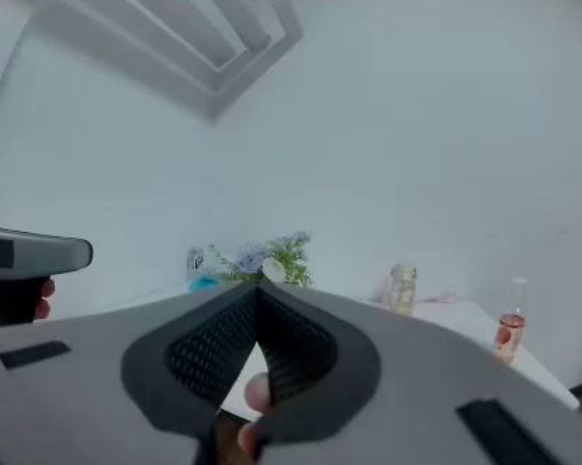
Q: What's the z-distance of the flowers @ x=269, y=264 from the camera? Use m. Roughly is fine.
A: Approximately 0.37 m.
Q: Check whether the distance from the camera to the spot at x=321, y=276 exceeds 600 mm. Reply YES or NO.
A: YES.
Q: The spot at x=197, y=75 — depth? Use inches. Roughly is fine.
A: Approximately 33 in.
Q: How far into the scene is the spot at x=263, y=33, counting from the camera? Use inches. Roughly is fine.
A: Approximately 30 in.
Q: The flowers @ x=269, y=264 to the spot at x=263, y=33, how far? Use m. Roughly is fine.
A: Approximately 1.12 m.
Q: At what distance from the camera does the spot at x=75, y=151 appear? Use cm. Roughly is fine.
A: Approximately 41 cm.
